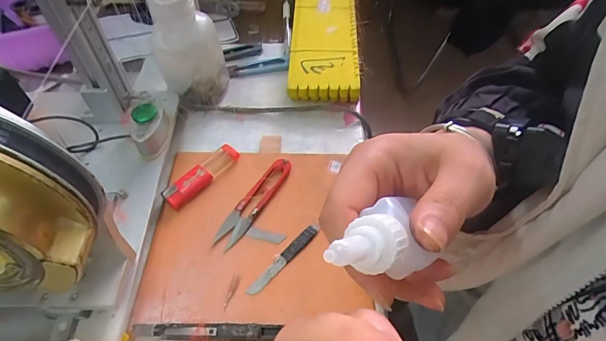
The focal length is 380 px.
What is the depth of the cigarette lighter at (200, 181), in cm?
36.3
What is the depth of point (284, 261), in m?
0.32
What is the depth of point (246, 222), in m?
0.34
